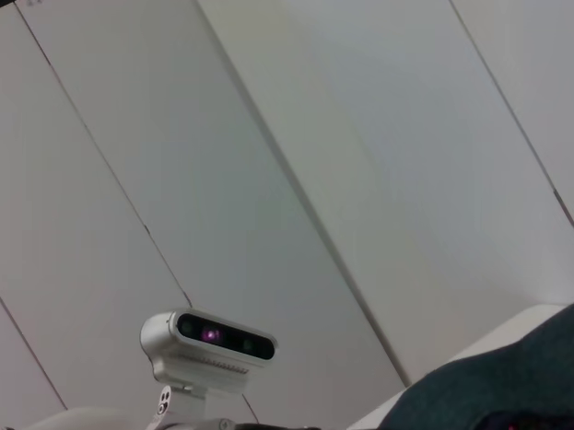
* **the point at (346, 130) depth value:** 96.0 centimetres
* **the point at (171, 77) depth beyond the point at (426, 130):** 62.2 centimetres
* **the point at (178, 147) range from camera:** 136.5 centimetres
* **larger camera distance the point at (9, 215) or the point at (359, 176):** the point at (9, 215)
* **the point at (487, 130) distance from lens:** 63.6 centimetres
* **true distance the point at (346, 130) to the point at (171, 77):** 58.9 centimetres
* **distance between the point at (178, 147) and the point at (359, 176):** 53.7 centimetres
